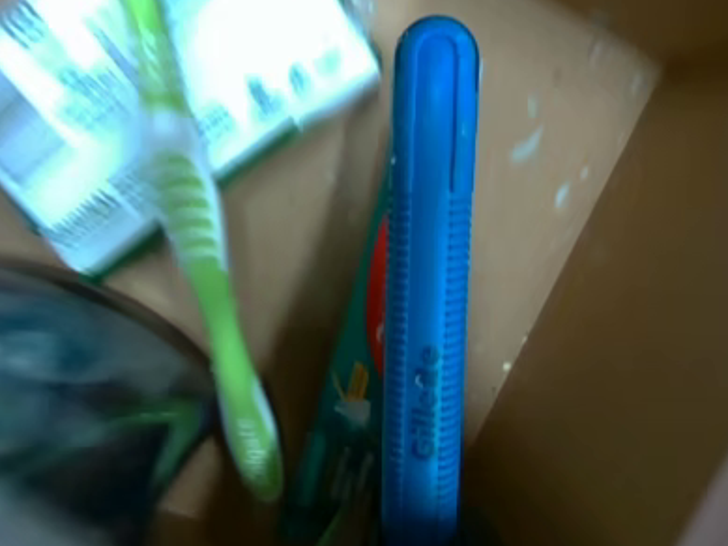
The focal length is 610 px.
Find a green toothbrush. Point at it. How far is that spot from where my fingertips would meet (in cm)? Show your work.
Where the fingertips would meet: pixel (404, 521), depth ≈ 9.5 cm
Green toothbrush: pixel (189, 199), depth ≈ 13.5 cm
Ahead = object depth - fingertip depth = 13.5 - 9.5 = 4.0 cm
Right of the fingertips ≈ -4.8 cm
Down from the fingertips ≈ -5.8 cm
Straight-line distance = sqrt(ahead^2 + right^2 + down^2) = sqrt(4.0^2 + (-4.8)^2 + (-5.8)^2) = 8.5 cm
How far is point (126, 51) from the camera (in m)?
0.127
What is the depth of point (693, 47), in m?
0.155
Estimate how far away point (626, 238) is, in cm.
16.3
